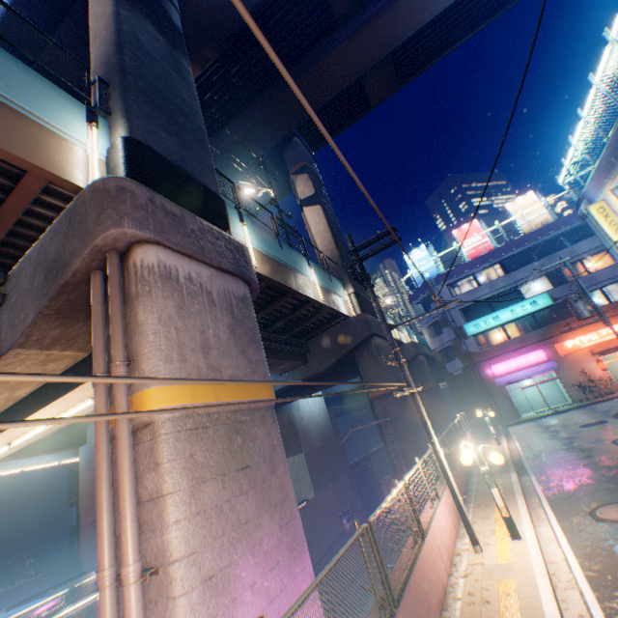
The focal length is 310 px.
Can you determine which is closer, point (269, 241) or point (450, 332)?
point (269, 241)

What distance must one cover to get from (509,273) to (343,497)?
26221 millimetres

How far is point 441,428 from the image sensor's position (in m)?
27.1

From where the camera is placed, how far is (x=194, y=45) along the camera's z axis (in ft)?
54.8

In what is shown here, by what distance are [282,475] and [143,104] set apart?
31.1 feet

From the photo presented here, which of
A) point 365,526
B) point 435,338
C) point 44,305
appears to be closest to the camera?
point 365,526

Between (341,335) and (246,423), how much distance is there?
12.2 meters

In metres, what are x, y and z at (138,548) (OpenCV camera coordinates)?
(-2.21, 3.11, 4.00)

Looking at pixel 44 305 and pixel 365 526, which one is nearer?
pixel 365 526

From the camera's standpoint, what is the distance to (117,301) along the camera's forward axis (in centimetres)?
529

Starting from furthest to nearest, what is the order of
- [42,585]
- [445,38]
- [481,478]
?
[445,38], [42,585], [481,478]

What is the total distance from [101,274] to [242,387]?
3.46 m

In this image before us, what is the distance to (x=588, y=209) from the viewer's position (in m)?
18.4

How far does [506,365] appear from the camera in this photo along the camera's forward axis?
96.7ft

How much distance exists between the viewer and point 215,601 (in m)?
4.15

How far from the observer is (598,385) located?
26.2 meters

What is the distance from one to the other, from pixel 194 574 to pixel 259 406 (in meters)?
2.94

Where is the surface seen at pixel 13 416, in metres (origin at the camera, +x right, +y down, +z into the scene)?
(-8.42, 3.06, 8.79)

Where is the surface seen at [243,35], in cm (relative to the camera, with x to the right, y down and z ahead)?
(-384, -1611, 1819)

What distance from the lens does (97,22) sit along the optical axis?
30.8 ft

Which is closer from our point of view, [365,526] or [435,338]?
[365,526]

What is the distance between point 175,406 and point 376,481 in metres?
38.6

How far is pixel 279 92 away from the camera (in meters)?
20.5
